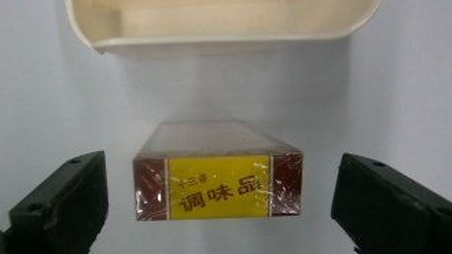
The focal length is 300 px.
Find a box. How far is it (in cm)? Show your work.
Location: (217, 172)
Opposite edges: (133, 172), (301, 166)
Size in the image = sqrt((301 - 133)^2 + (172 - 166)^2) = 168 px
Actual size: about 5.7 cm
Distance from the camera = focal length * actual size / size in the image = 300 * 5.7 / 168 = 10.2 cm
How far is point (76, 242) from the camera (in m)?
0.076
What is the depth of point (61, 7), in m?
0.204
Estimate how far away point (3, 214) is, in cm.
22.9
